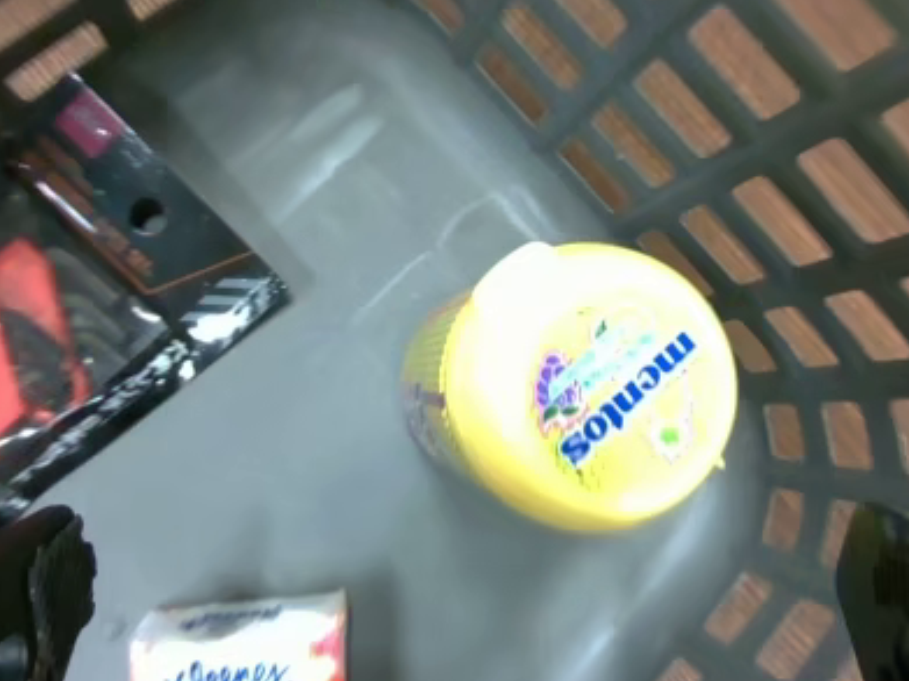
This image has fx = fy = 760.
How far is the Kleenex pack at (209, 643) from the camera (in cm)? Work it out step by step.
True size ≈ 5.3 cm
Edges: (131, 643), (345, 643)
Apparent size = 345 - 131 = 214 px
Distance from the camera = focal length * true size / apparent size = 760 * 5.3 / 214 = 18.8 cm
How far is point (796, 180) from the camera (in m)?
0.17
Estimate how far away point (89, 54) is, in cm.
18.9
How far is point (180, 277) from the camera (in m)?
0.20
